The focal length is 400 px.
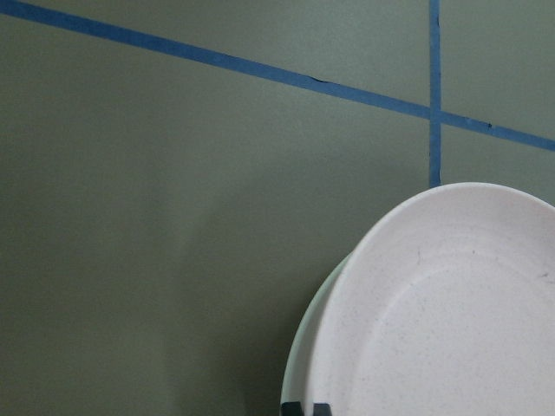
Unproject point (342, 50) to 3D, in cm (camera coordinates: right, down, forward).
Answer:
(4.5, -11.3, 28.5)

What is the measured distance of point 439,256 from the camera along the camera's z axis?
215 millimetres

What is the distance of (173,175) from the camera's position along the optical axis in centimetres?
23.5

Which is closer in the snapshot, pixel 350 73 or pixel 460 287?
pixel 460 287

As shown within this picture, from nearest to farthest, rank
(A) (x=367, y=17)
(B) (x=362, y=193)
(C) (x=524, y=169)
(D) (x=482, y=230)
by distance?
1. (D) (x=482, y=230)
2. (B) (x=362, y=193)
3. (A) (x=367, y=17)
4. (C) (x=524, y=169)

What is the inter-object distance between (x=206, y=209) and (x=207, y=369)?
0.090m

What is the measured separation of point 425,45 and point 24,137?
28.0 cm

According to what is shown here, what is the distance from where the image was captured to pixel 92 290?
0.695 feet

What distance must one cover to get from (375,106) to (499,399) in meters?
0.195

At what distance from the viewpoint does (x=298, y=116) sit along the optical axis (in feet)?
0.873

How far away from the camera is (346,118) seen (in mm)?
277

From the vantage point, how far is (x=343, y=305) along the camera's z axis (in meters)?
0.178

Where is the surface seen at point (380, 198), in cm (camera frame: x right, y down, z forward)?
(7.0, -0.8, 27.4)

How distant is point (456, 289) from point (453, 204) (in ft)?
0.162

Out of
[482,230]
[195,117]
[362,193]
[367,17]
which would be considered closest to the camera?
[482,230]

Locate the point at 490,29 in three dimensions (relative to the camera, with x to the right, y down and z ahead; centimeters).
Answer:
(17.6, -15.0, 33.3)

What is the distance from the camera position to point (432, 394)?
0.663ft

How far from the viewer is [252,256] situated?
24.1cm

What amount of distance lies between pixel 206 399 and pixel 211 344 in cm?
2.9

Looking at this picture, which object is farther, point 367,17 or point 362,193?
point 367,17

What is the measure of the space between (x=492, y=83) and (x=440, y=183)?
104 millimetres

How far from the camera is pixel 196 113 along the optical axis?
0.245 m

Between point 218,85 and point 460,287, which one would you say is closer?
point 460,287
